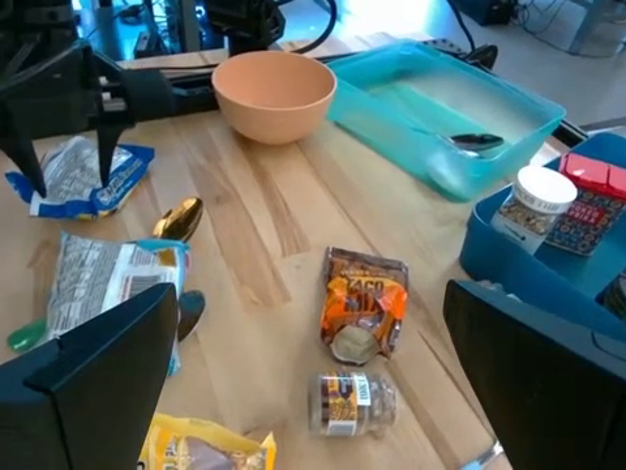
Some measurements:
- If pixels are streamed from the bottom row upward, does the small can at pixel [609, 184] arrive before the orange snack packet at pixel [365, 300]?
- no
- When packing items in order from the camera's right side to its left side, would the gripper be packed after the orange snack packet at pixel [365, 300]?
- yes
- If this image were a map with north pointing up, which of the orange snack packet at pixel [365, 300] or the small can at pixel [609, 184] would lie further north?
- the small can
